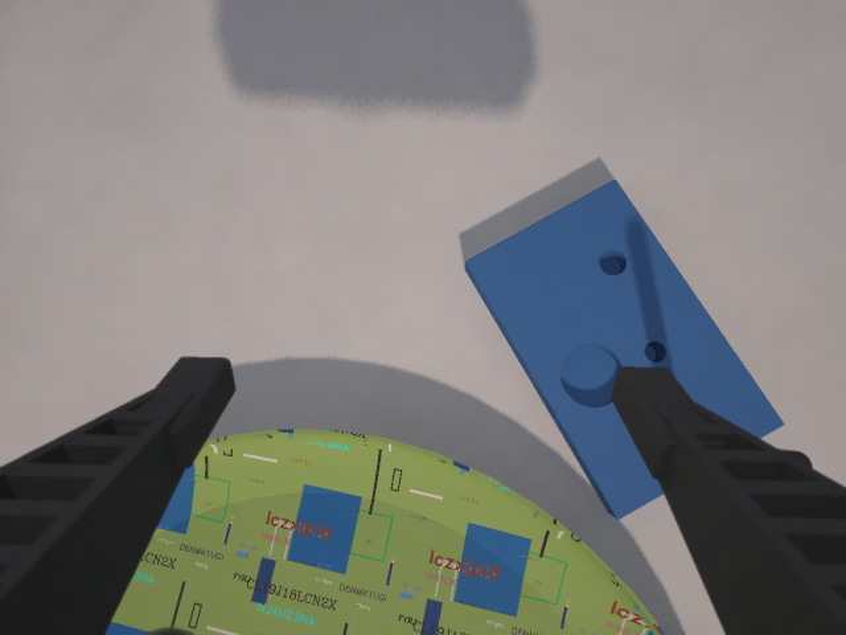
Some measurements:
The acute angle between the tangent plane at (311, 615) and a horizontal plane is 0°.
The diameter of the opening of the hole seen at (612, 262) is 0.010 m.
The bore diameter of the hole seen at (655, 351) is 0.007 m.
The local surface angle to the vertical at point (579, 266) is 90°.
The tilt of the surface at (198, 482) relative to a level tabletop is 25°.
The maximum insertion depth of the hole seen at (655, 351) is 0.009 m.
